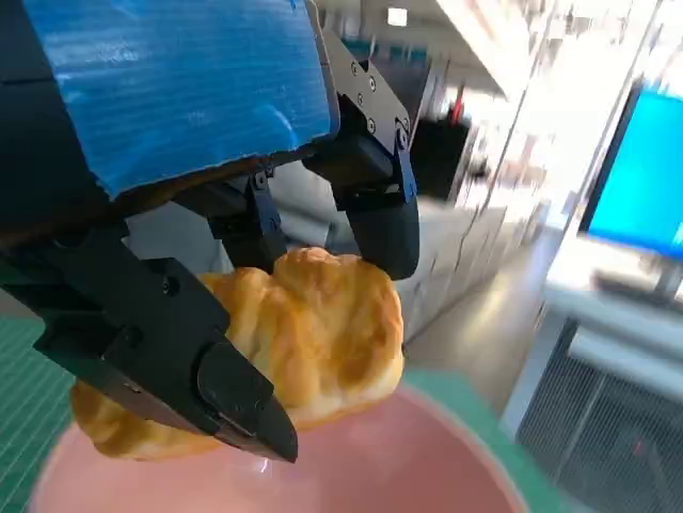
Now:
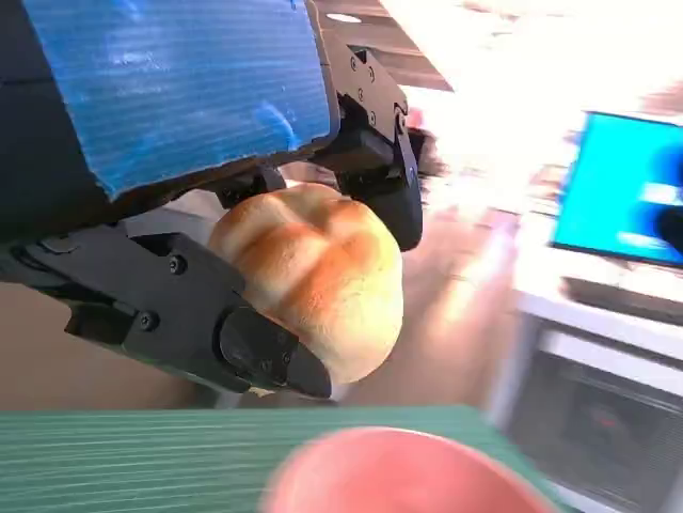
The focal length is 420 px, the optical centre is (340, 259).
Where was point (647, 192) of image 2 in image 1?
out of view
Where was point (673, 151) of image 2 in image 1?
out of view
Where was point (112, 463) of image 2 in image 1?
[46, 369]
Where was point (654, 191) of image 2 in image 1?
out of view
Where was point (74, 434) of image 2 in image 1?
[18, 338]
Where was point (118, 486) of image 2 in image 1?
[42, 391]
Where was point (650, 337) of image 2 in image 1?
out of view
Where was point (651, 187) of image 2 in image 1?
out of view
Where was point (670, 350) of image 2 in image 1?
out of view
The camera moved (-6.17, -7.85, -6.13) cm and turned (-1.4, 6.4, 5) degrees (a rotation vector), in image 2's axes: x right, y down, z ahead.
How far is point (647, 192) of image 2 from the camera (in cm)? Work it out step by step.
Same point in image 1: out of view, so can't triangulate
Estimated depth ~ 102.3 cm
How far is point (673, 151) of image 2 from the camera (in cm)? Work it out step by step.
Same point in image 1: out of view, so can't triangulate
Estimated depth ~ 100.3 cm
